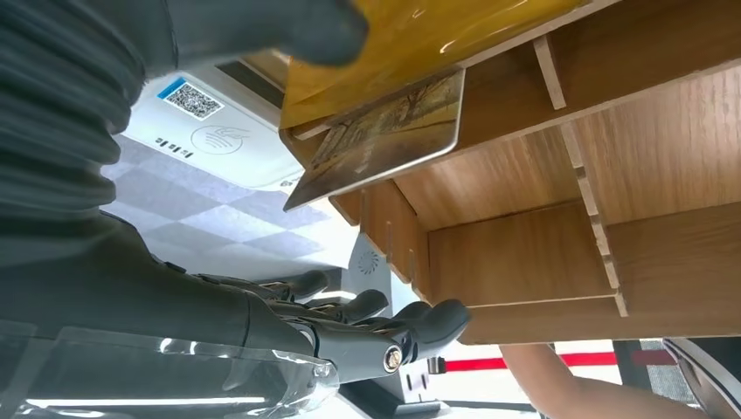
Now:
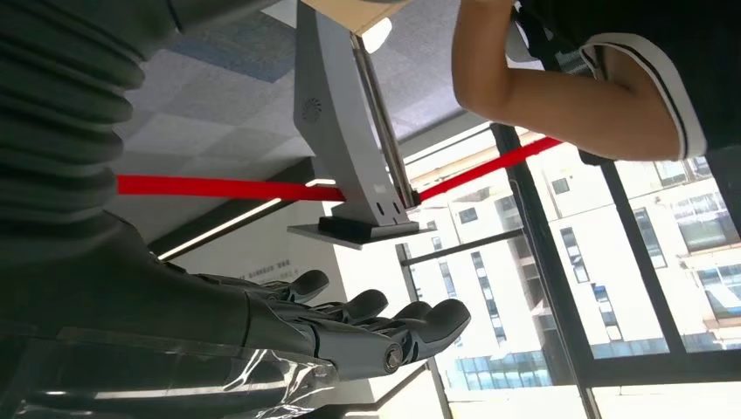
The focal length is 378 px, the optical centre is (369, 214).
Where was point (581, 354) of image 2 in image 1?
out of view
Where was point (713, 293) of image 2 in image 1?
out of view
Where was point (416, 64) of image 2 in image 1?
hidden
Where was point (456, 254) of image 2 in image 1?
[459, 409]
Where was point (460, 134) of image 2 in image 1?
hidden
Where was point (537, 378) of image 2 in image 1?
out of view
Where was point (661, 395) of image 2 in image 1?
out of view
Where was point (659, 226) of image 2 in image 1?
out of view
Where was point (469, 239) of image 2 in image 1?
[477, 397]
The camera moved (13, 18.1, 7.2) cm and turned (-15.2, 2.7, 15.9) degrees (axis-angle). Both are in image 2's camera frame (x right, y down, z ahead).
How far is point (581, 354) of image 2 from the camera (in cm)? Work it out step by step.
Match in image 1: out of view, so can't triangulate
Estimated depth ~ 303.8 cm
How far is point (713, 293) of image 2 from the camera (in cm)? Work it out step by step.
Match in image 1: out of view, so can't triangulate
Estimated depth ~ 263.6 cm
